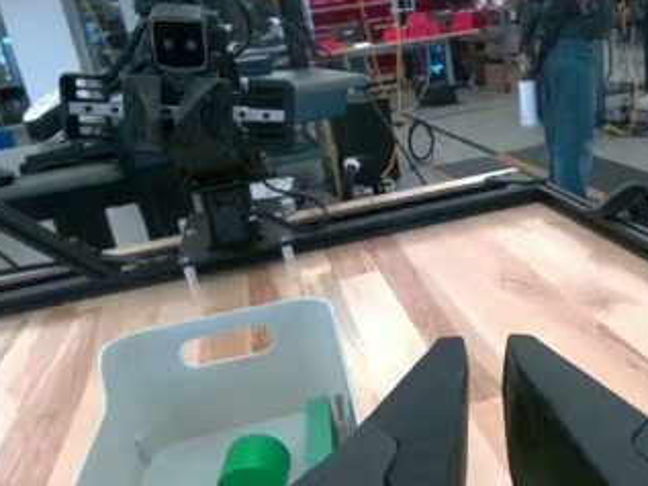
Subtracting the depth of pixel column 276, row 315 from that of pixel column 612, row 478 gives -14in.
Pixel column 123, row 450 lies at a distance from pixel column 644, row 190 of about 21in.
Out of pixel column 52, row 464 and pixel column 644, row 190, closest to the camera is pixel column 52, row 464.
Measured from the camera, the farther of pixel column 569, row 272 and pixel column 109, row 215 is pixel column 109, row 215.
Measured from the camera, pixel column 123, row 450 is 16in away.
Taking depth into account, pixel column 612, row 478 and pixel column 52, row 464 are 18in apart.
